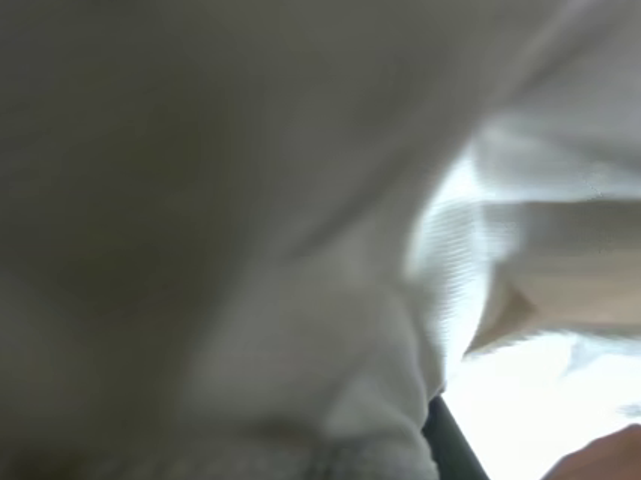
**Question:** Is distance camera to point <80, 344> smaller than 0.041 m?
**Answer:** No.

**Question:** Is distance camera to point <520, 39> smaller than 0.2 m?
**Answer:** Yes.

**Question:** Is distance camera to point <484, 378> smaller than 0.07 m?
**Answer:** No.

